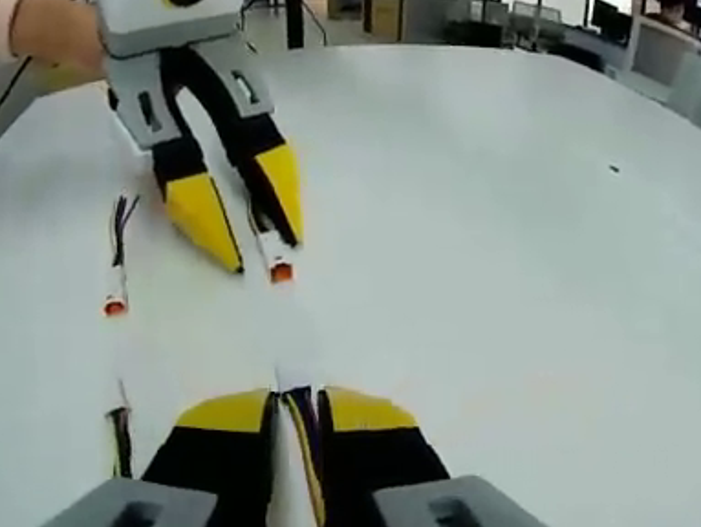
Q1. How far does the spot at [86, 306] lie from the point of view of this shot?
A1. The spot at [86, 306] sits 15.2 cm from the camera.

Q2. Tell me the distance from the viewpoint to the spot at [442, 114].
A2. The range from the camera to the spot at [442, 114] is 36.3 cm.

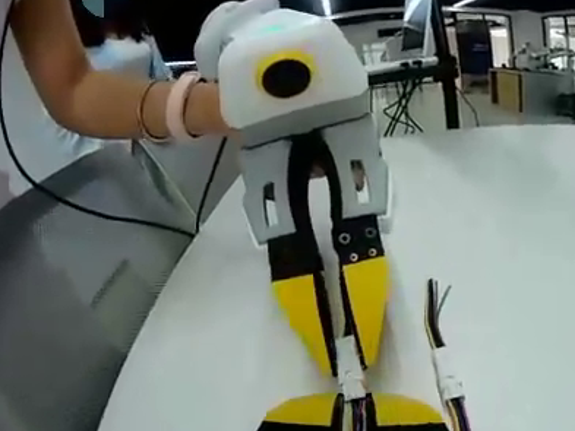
Q3. How far does the spot at [530, 170] lie from the point of view of this shot?
A3. The spot at [530, 170] sits 32.2 cm from the camera.

Q4. Tell me the distance from the viewpoint to the spot at [126, 190].
A4. The range from the camera to the spot at [126, 190] is 34.7 cm.

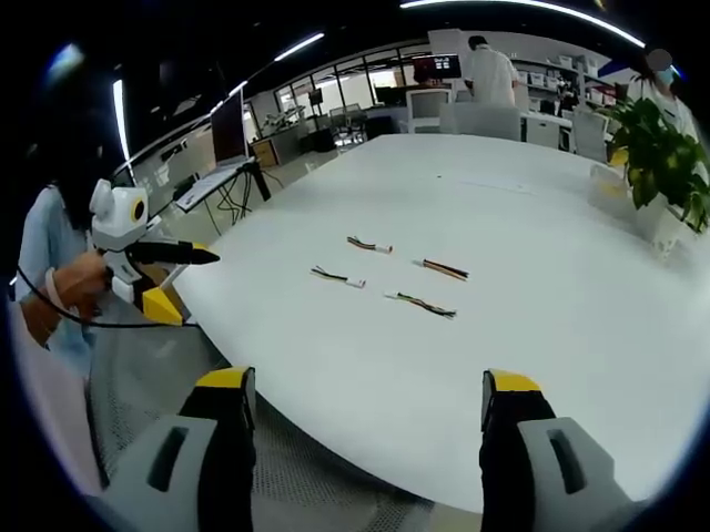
Q5. How far does the spot at [363, 70] lie from the point of view of this shot?
A5. The spot at [363, 70] sits 419.7 cm from the camera.

Q6. Tell me the distance from the viewpoint to the spot at [273, 208].
A6. The range from the camera to the spot at [273, 208] is 63.6 cm.

